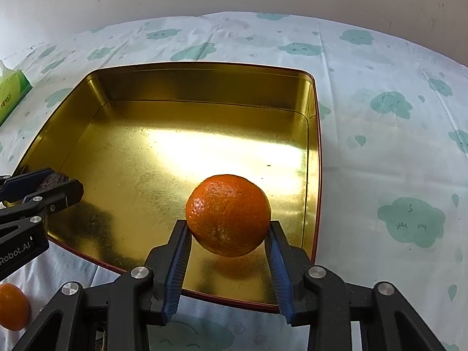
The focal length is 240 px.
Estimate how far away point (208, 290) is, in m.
0.138
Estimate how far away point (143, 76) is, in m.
0.215
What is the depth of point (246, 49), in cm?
30.6
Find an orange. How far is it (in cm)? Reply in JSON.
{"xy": [229, 215], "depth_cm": 10.3}
